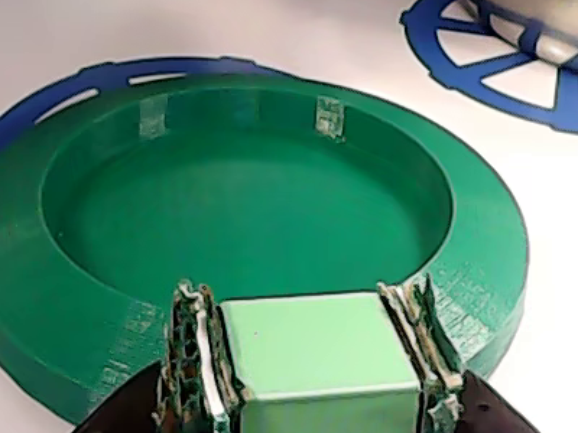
Looking at point (88, 247) and point (531, 16), the one further back is point (531, 16).
In this image, the depth of point (468, 168) is roughly 23.5cm.
Taking depth into account, point (88, 247) and point (145, 152) are 4.1cm apart.
Between point (233, 119) and point (207, 61), the lens is nearest to point (233, 119).
The distance between the lens and point (479, 136) is 28.3cm.
Point (145, 152) appears at a camera distance of 25.7cm.
